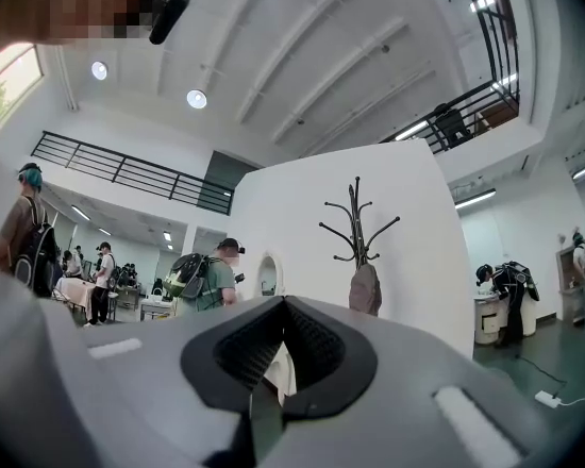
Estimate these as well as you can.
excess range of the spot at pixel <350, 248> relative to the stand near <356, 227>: 0.34 m
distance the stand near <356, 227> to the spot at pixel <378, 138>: 6.27 m
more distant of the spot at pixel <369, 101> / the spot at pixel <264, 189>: the spot at pixel <369, 101>
